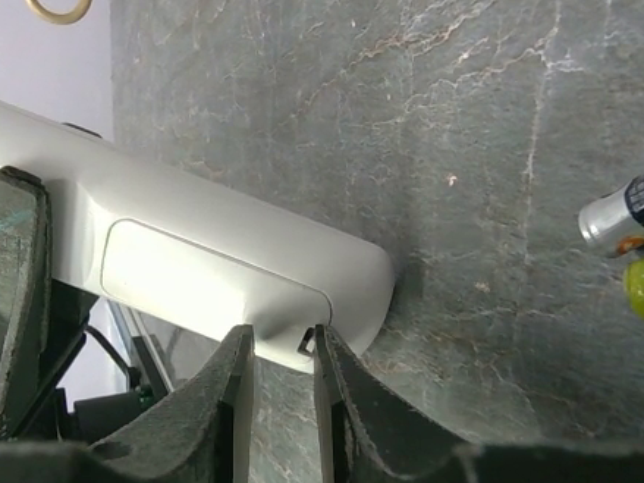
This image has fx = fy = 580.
camera to the surface at [141, 185] distance pls
A: 201 millimetres
B: 143 millimetres
=> B
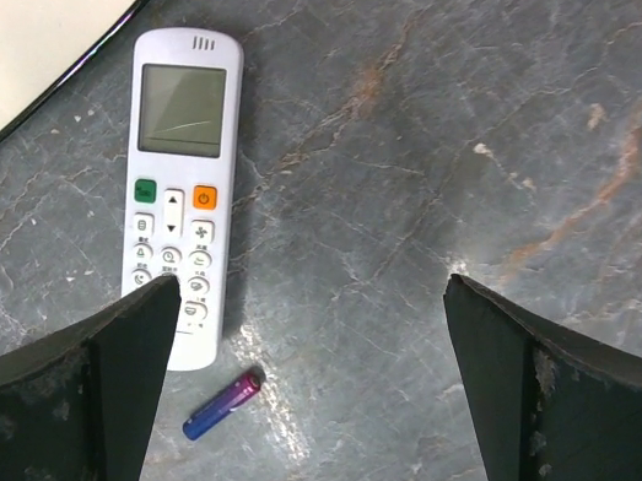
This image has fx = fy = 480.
camera to the surface at [313, 58] distance pls
A: 420 millimetres
B: 851 millimetres
C: 102 millimetres
D: 207 millimetres
=> D
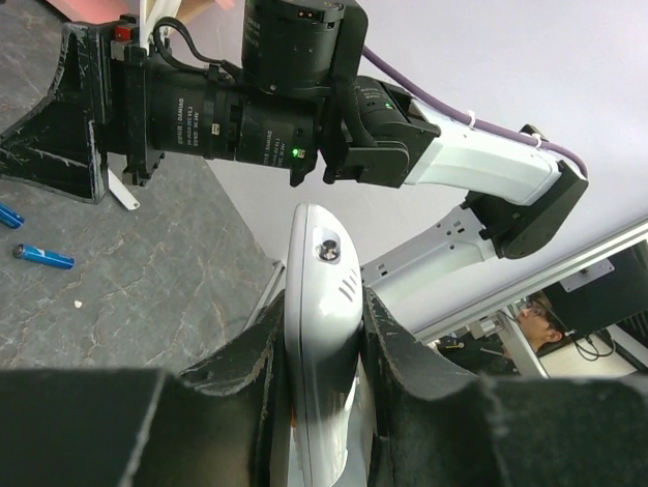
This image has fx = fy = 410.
camera to the surface at [343, 118] distance pls
A: 1231 millimetres
B: 272 millimetres
C: 579 millimetres
D: 2617 millimetres
=> B
